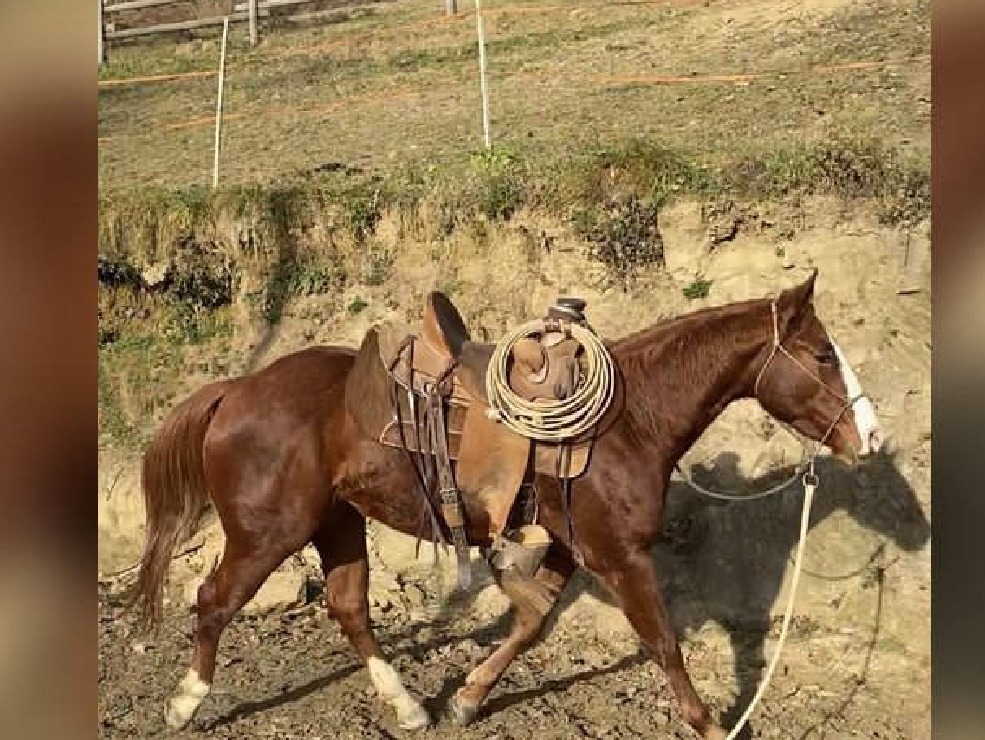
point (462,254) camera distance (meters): 7.05
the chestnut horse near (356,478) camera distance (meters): 4.86
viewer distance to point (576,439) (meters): 4.65
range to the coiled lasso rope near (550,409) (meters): 4.51
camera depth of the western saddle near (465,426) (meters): 4.71
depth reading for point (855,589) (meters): 5.57
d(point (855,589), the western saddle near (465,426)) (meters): 1.90
